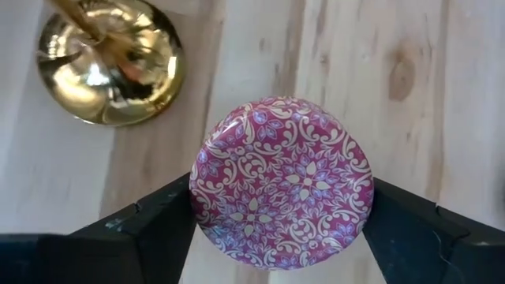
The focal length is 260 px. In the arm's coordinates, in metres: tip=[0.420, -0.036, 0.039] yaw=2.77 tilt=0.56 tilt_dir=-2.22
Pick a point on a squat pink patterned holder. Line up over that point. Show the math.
Squat pink patterned holder: at (280, 183)
Spot straight below the gripper: (278, 189)
Offset right in the image ≈ -0.006 m
Offset up in the image ≈ 0.002 m
Image right, in the arm's axes = (cos(yaw), sin(yaw)) = (cos(2.77), sin(2.77)) = (-0.932, 0.363)
Image up, in the arm's axes = (-sin(yaw), cos(yaw)) = (-0.363, -0.932)
Move = offset right * image right + offset up * image up = -0.006 * (-0.932, 0.363) + 0.002 * (-0.363, -0.932) = (0.005, -0.004) m
Target = tip + move = (0.420, -0.036) + (0.005, -0.004) = (0.425, -0.040) m
Distance to move = sqrt(0.005^2 + (-0.004)^2) = 0.006 m
Lined up before the move (within 0.02 m)? 0.006 < 0.02, so yes
